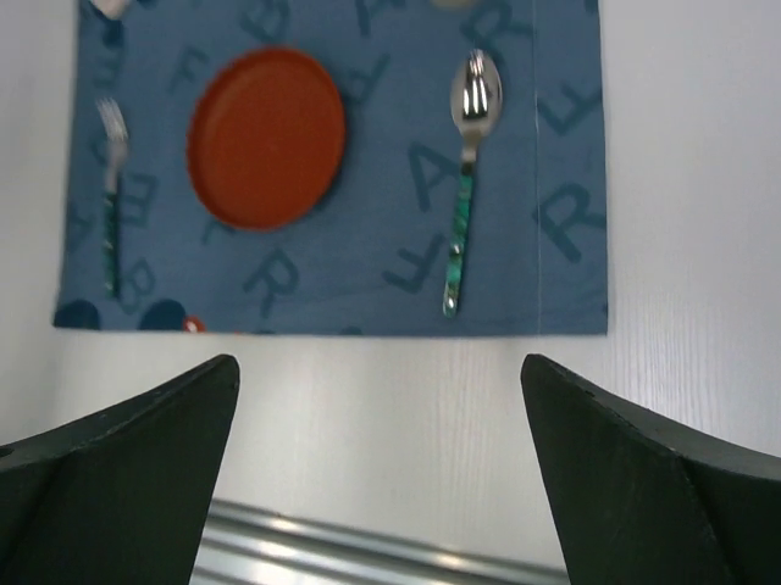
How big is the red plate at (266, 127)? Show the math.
True size: about 17.7 cm
Opposite edges: (266, 49), (266, 228)
Size in pixels = 228 - 49 = 179 px
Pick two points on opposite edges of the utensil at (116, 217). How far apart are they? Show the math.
True size: about 22.4 cm
Opposite edges: (112, 98), (119, 292)
Size in pixels = sqrt((119 - 112)^2 + (292 - 98)^2) = 194 px
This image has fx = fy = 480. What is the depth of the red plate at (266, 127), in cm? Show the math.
Depth = focal length * true size / size in pixels = 480 * 17.7 / 179 = 47.5 cm
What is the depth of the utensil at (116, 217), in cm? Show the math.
Depth = focal length * true size / size in pixels = 480 * 22.4 / 194 = 55.4 cm
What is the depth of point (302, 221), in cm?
44.9
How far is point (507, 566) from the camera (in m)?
0.373
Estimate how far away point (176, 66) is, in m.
0.513
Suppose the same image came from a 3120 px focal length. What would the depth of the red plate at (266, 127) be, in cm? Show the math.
Depth = focal length * true size / size in pixels = 3120 * 17.7 / 179 = 308.5 cm
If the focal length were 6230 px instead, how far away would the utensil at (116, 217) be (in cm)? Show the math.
Depth = focal length * true size / size in pixels = 6230 * 22.4 / 194 = 719.3 cm
